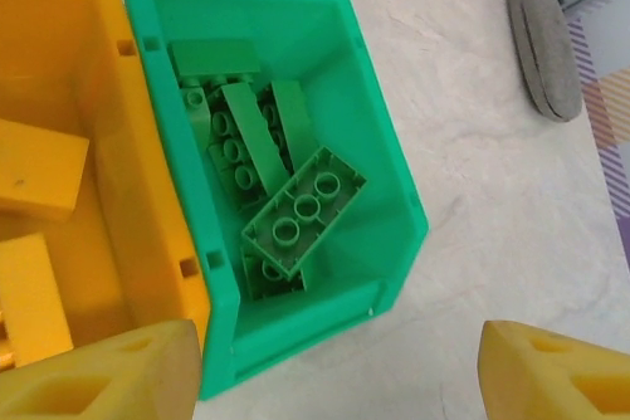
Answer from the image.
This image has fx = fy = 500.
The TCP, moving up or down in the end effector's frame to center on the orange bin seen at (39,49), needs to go 2.3 cm up.
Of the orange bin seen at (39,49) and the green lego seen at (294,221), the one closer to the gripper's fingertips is the green lego.
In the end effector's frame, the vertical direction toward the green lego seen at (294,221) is down.
